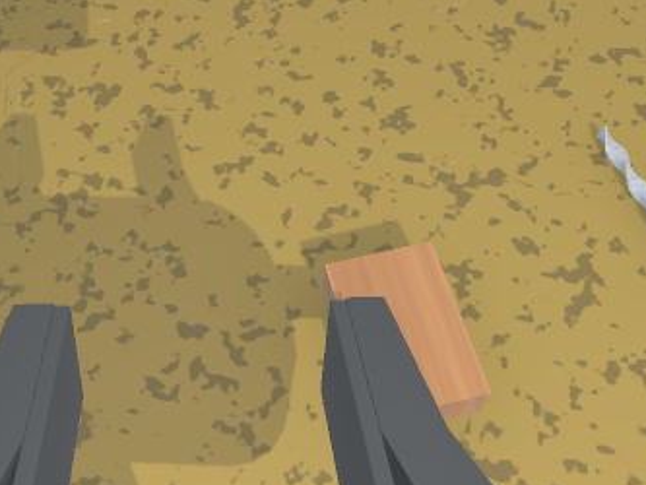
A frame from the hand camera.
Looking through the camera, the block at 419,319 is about 191 mm away.
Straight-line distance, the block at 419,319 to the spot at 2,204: 129 mm.
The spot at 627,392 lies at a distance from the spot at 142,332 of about 127 mm.
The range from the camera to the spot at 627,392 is 201 mm.
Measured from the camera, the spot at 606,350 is 206 mm away.
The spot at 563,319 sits 210 mm from the camera.
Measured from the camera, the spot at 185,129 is 238 mm away.
